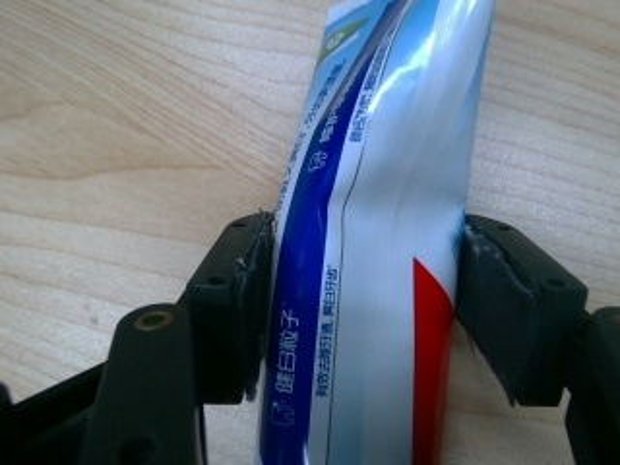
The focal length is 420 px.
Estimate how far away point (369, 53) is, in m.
0.086
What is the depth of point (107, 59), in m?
0.129
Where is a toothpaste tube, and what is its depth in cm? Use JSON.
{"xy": [374, 188], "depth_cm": 8.2}
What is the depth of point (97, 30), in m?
0.130
